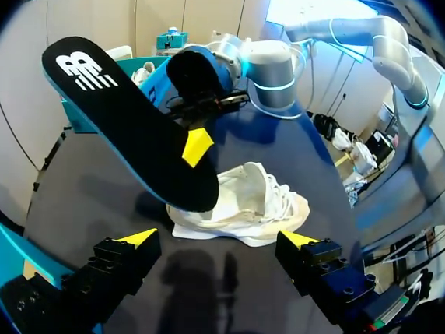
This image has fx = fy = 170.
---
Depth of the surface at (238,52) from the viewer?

~27.4 centimeters

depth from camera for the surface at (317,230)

~33.5 centimeters

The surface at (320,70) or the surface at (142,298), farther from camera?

the surface at (320,70)

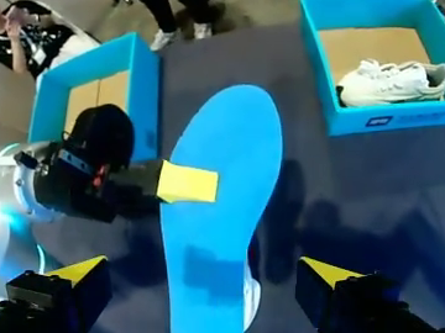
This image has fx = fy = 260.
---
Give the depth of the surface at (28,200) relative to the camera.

~21.2 centimeters

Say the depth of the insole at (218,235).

~17.3 centimeters

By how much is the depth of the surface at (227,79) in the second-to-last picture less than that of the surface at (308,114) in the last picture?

33.6 centimeters

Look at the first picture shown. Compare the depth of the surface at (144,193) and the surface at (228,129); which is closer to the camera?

the surface at (144,193)

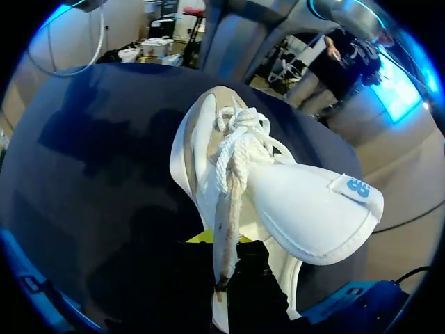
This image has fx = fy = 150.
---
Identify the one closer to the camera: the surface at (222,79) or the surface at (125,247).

the surface at (125,247)

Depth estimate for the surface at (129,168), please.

~21.5 centimeters

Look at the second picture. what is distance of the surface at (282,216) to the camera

~53.9 centimeters

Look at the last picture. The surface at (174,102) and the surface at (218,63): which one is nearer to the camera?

the surface at (174,102)

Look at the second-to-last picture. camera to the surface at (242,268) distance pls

~16.6 centimeters

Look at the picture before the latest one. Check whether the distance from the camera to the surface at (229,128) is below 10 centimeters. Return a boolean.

false

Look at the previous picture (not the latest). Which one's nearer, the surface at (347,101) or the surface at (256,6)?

the surface at (347,101)

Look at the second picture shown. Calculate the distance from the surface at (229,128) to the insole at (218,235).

~8.5 centimeters

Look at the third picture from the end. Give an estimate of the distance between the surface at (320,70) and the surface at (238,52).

~220.9 centimeters

